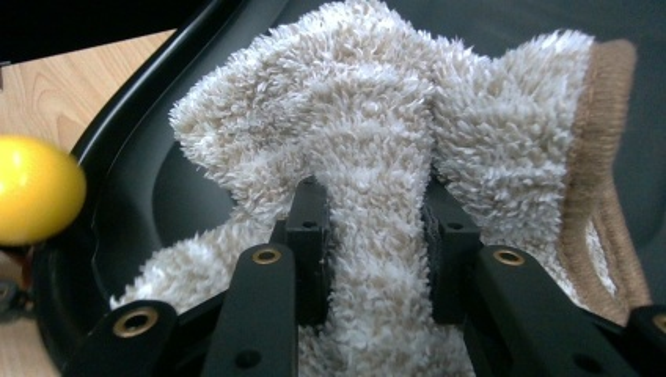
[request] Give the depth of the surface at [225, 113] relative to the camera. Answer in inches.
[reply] 4.3
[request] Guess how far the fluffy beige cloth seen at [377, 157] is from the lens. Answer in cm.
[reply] 9.5
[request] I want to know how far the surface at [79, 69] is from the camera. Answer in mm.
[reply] 337
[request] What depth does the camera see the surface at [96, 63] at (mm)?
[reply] 346
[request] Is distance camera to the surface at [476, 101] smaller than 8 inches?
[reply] Yes
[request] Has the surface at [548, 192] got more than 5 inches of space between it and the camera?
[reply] No
